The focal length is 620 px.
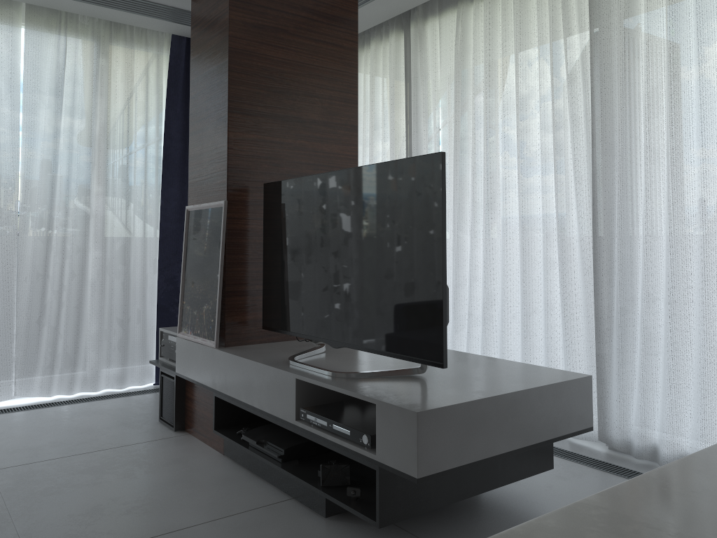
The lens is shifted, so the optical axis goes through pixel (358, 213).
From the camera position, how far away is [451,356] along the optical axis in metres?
2.71

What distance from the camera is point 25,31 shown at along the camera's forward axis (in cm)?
402

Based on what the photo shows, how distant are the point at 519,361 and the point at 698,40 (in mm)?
1845

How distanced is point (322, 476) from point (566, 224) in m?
1.79

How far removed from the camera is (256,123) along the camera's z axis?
122 inches

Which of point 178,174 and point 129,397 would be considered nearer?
point 129,397

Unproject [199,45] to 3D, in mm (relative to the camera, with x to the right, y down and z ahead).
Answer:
(-860, -910, 3339)

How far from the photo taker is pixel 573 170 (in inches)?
127

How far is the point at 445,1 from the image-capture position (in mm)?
3980

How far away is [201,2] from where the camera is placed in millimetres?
3337

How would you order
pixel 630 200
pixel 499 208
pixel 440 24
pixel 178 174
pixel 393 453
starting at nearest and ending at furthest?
pixel 393 453
pixel 630 200
pixel 499 208
pixel 440 24
pixel 178 174

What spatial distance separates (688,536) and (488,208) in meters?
3.19

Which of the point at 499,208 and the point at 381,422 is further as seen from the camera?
the point at 499,208

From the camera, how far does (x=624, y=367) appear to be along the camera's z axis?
2.88 meters

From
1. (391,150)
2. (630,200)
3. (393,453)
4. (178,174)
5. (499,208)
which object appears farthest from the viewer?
(178,174)

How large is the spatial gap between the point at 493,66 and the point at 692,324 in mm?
1769

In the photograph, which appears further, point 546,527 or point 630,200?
point 630,200

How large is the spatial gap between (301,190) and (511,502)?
1514 mm

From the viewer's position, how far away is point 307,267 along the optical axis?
267 cm

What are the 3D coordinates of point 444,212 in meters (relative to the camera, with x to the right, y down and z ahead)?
(0.28, 0.00, 2.02)

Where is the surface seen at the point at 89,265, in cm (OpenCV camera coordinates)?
(-182, 35, 419)

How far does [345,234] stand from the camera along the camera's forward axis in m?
2.45

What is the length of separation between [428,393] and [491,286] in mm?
1675
